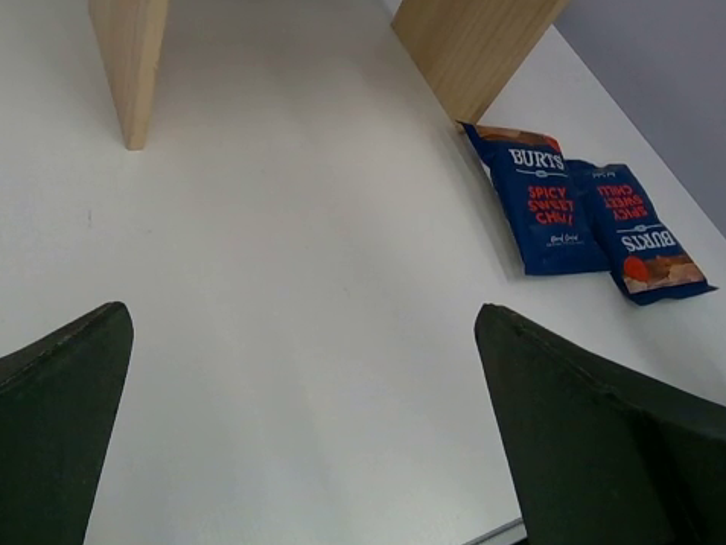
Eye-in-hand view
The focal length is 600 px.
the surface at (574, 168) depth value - 72.5 cm
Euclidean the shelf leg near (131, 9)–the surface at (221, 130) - 15.0 cm
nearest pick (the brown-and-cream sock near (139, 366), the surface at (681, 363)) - not in the image
